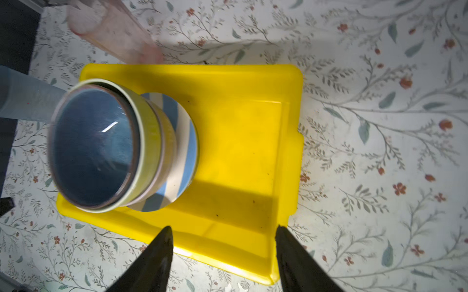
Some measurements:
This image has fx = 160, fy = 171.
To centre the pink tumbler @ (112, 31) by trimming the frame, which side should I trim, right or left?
Right

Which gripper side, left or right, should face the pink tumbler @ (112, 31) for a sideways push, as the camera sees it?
Left

